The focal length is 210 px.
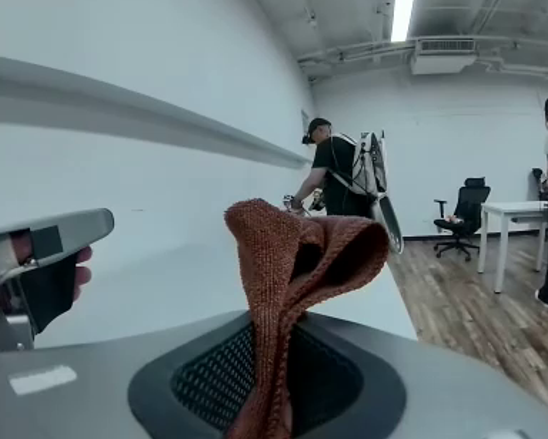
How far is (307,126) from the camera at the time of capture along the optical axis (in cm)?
290.5

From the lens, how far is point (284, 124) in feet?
7.05

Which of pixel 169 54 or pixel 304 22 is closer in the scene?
pixel 169 54

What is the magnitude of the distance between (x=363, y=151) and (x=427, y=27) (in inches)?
105.75

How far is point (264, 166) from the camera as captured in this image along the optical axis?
2031 mm

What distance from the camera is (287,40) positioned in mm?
2373

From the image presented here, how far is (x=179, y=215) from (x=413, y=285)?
1999 millimetres

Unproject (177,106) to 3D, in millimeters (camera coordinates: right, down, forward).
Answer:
(-470, -544, 917)

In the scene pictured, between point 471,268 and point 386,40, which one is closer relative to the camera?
point 471,268

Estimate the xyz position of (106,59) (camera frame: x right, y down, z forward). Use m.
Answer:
(-0.640, -0.594, 0.570)

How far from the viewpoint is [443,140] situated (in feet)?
8.66

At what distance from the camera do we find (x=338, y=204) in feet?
4.79

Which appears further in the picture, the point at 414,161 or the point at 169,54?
the point at 414,161

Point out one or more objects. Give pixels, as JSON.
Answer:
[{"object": "rust-red knitted cloth", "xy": [287, 274]}]

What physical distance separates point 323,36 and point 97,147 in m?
3.10

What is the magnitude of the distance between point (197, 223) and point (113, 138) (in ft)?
2.09

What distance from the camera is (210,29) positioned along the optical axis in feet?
3.59

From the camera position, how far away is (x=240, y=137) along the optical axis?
1574 millimetres
